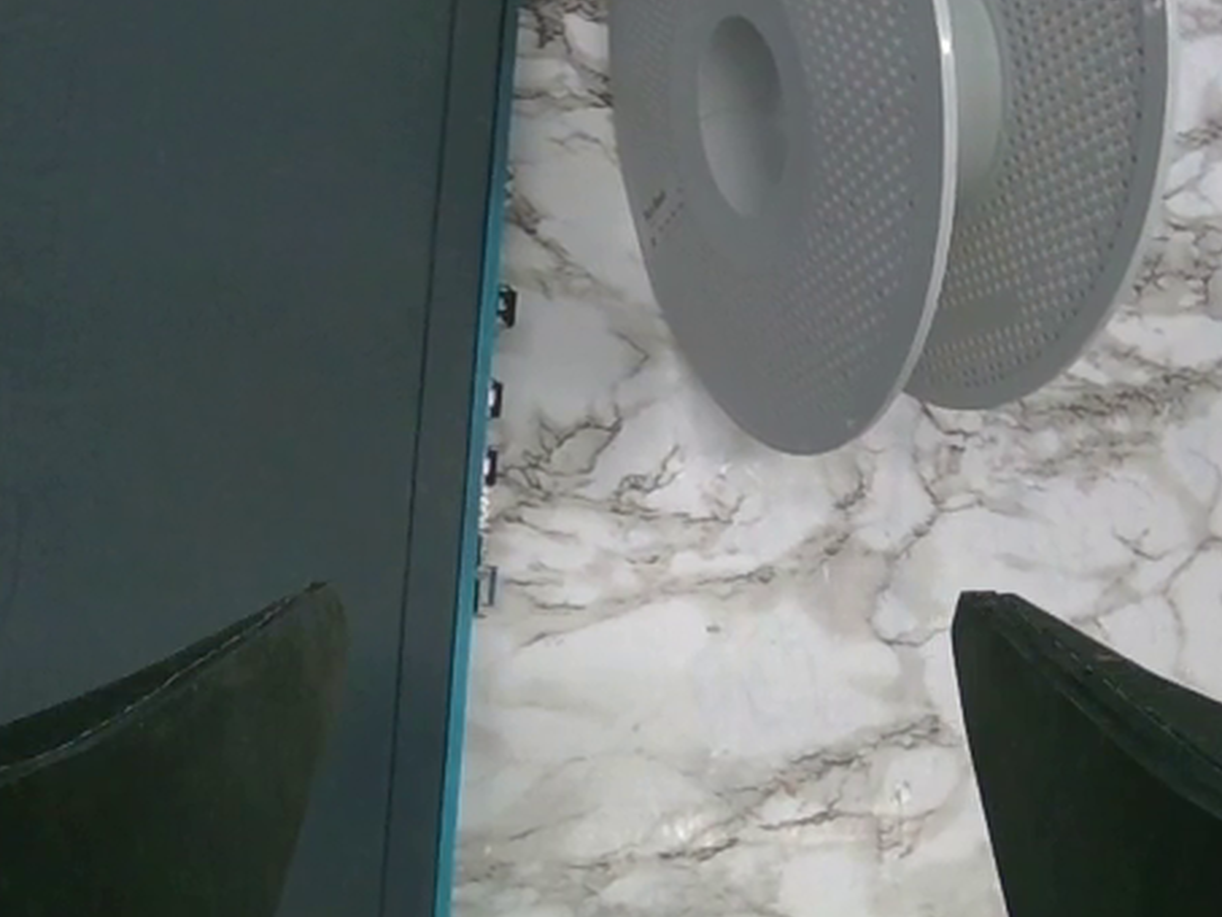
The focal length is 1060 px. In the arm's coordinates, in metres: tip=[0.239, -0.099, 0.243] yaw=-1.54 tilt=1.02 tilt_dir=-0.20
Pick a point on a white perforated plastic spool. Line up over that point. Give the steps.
White perforated plastic spool: at (780, 63)
Where the gripper would land: (465, 611)
Gap right in the image ≈ 0.064 m
Gap up in the image ≈ 0.142 m
Image right, in the arm's axes = (cos(yaw), sin(yaw)) = (cos(-1.54), sin(-1.54)) = (0.031, -1.000)
Image up, in the arm's axes = (-sin(yaw), cos(yaw)) = (1.000, 0.031)
Move = gap right × image right + gap up × image up = 0.064 × (0.031, -1.000) + 0.142 × (1.000, 0.031) = (0.144, -0.060) m
New position = tip + move = (0.239, -0.099) + (0.144, -0.060) = (0.383, -0.159) m
Distance to move = √(0.144² + (-0.060)²) = 0.156 m
Already lined up (within 0.02 m)? 0.156 ≥ 0.02, so no
